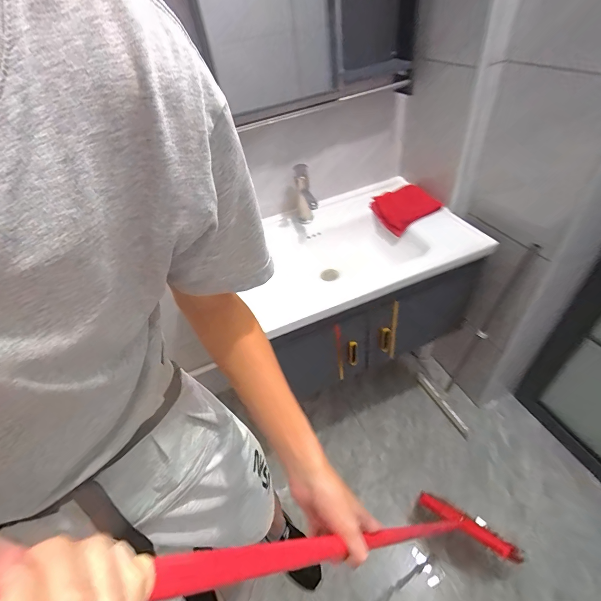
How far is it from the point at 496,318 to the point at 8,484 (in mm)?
1231

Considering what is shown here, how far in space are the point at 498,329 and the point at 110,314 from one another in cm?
121.2

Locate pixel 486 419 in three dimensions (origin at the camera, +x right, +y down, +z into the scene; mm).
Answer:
(770, 493, 1359)

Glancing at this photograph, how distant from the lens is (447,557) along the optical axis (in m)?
1.081

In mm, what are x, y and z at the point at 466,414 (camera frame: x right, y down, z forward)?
(699, 479, 1377)

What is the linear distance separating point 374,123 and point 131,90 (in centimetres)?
105.8

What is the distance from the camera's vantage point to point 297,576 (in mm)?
1064

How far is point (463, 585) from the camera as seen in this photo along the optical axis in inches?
40.47

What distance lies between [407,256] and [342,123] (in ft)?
1.626

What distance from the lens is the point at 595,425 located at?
42.86 inches

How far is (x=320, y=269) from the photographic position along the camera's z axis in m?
1.081

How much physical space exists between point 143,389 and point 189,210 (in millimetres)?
224

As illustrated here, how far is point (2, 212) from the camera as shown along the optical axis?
0.507 ft

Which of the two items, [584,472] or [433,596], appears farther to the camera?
[584,472]

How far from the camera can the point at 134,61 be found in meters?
0.165

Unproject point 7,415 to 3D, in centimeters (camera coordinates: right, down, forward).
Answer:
(-20.2, 7.9, 22.5)

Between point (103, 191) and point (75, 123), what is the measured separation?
3.5cm

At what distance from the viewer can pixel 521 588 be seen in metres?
1.002

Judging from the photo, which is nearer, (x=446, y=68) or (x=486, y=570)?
(x=446, y=68)

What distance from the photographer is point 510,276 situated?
0.986 metres

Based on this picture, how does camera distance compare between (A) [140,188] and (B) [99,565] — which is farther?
(A) [140,188]

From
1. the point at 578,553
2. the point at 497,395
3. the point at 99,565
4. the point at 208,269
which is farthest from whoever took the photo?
the point at 497,395

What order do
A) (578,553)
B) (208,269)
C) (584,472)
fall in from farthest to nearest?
(584,472), (578,553), (208,269)
